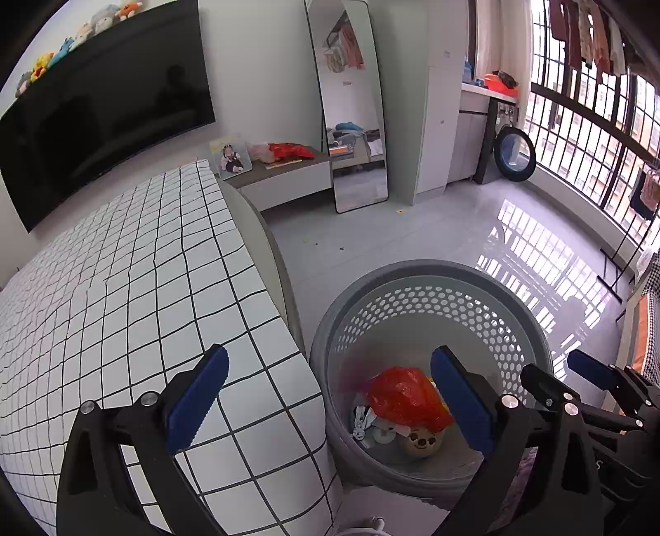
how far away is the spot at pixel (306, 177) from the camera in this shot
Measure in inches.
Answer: 53.2 in
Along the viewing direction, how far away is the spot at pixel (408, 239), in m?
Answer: 1.420 m
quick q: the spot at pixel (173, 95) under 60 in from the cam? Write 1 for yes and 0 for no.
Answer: 1
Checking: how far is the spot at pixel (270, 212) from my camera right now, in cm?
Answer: 164.7 cm
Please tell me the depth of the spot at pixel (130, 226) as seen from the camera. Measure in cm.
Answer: 36.4 cm
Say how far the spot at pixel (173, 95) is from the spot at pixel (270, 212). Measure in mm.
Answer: 1014 mm
